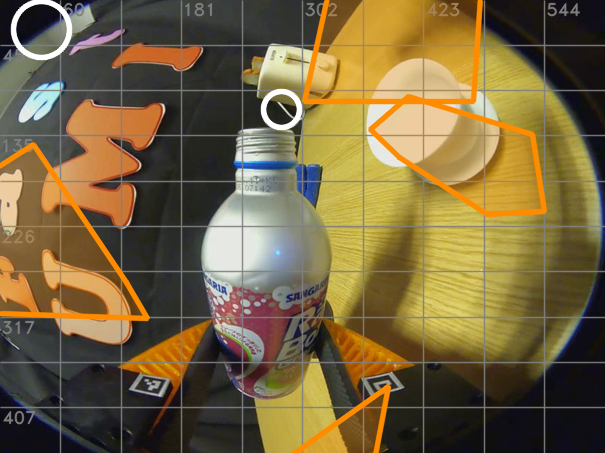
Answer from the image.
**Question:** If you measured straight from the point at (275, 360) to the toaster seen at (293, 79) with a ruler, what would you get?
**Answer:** 0.472 metres

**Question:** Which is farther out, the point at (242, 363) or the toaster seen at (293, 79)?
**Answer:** the toaster seen at (293, 79)

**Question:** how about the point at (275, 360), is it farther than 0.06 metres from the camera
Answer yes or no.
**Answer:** yes

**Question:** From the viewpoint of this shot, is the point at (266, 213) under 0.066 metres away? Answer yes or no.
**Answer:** no

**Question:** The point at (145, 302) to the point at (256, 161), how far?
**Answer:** 0.488 metres

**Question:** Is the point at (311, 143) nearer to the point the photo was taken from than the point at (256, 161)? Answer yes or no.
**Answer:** no

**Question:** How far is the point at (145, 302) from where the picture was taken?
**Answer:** 0.377 metres

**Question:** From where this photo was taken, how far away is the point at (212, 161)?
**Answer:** 0.461 metres

